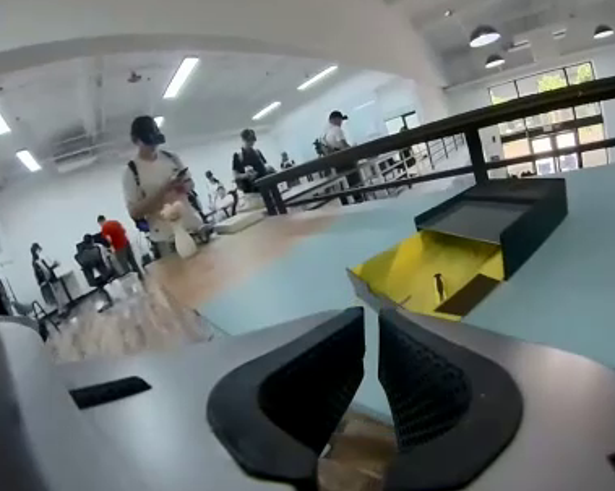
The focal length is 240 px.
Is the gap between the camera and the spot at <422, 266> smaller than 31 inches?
yes
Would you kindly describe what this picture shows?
A gripper with two black fingers is held near a light blue tabletop with an open yellow and black container on it, while several people stand and work in a bright, white-walled room behind.
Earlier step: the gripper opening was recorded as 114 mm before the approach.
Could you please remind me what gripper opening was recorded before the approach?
The recorded gripper opening was 114 mm.
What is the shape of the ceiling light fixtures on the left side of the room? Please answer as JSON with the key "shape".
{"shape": "rectangular"}
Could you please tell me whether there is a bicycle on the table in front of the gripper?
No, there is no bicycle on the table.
